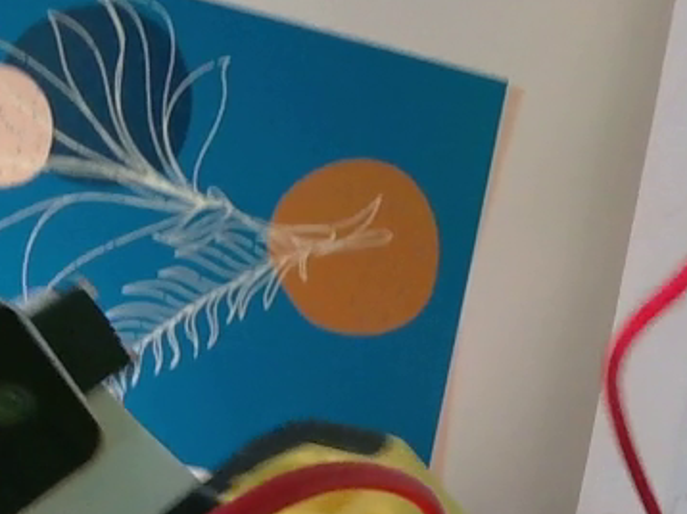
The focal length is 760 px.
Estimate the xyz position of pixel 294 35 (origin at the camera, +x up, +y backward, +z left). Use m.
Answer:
(0.198, -0.706, 0.042)

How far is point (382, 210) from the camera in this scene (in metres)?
0.701

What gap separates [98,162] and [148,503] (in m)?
0.557

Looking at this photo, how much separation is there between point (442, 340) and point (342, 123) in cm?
21.9

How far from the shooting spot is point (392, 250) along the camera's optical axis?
699mm

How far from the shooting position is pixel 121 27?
69.4 cm

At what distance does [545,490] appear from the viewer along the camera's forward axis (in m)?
0.693

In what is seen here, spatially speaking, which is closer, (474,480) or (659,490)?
(659,490)

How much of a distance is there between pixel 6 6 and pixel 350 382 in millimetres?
430

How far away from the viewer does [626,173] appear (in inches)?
28.46

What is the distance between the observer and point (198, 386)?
0.676m

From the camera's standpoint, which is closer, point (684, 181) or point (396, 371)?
point (684, 181)

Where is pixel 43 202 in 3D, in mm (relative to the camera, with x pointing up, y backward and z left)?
(44, -677, 250)

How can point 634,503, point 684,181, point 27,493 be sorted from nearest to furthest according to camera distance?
point 27,493
point 634,503
point 684,181

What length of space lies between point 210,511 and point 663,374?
47.2cm

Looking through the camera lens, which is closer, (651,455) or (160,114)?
(651,455)

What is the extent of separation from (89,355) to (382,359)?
536mm

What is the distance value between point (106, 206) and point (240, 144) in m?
0.126

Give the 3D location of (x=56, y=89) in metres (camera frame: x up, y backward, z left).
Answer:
(0.140, -0.685, 0.239)

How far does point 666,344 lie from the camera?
550mm

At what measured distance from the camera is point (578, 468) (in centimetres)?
69.7

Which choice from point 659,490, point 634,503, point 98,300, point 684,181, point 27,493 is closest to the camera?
point 27,493

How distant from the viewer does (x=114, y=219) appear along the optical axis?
2.235 ft
